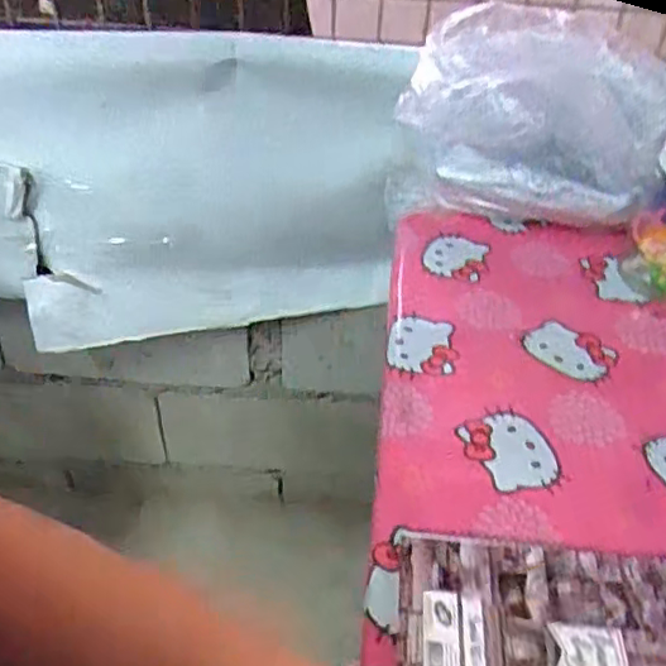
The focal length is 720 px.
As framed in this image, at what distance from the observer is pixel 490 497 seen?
584mm

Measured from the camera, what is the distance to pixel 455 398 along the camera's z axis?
2.142 ft

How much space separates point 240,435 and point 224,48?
694mm

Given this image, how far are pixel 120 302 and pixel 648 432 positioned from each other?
71.3cm

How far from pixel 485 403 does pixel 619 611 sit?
0.665 feet

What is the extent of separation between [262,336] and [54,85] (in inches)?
17.62

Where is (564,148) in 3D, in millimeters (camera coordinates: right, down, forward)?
(241, -192, 744)

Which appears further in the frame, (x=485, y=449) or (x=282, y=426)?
(x=282, y=426)

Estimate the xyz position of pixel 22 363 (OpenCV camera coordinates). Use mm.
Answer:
(-502, 49, 1156)

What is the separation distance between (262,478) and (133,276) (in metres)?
0.514

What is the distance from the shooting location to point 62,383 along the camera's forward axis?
1194mm

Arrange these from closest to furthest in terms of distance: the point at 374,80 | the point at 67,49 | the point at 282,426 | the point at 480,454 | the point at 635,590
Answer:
the point at 635,590
the point at 480,454
the point at 67,49
the point at 374,80
the point at 282,426

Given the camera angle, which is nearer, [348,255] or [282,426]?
[348,255]

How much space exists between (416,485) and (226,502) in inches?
34.16

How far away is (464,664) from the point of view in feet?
1.560

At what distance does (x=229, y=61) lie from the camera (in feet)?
2.744

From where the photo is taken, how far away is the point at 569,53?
757 millimetres

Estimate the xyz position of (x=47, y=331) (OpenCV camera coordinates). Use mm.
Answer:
(-416, -2, 1041)

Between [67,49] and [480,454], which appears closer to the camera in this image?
[480,454]

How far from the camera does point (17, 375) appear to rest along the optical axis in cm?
118.5

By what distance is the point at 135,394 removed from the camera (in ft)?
3.952

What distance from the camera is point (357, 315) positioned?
3.543ft

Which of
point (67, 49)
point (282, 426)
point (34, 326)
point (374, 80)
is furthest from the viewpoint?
point (282, 426)
